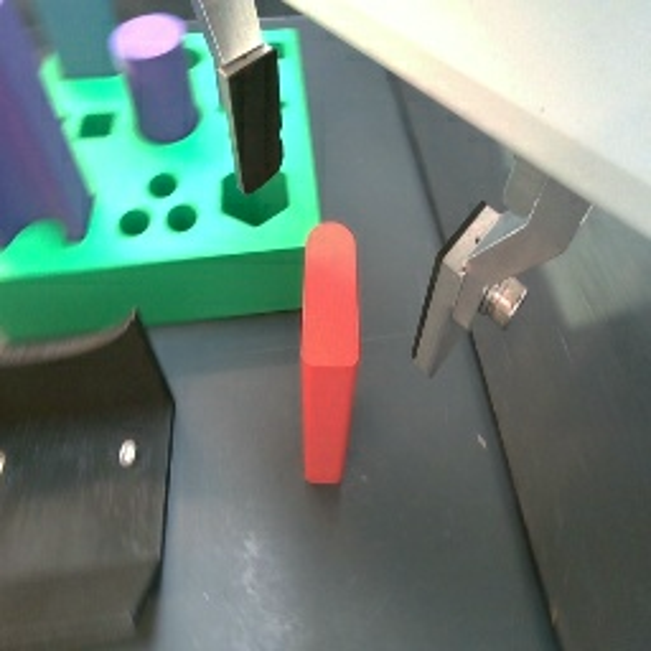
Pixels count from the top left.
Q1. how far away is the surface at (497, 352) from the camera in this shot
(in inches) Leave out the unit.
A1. 10.4

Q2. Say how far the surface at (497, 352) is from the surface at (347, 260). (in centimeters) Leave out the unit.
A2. 13.7

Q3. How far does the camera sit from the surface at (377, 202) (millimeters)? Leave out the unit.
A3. 355

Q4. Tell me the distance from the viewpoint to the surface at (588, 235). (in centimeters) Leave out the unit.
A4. 23.9

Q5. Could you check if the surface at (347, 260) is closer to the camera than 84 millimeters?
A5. No.

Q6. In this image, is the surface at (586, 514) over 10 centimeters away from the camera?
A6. Yes.

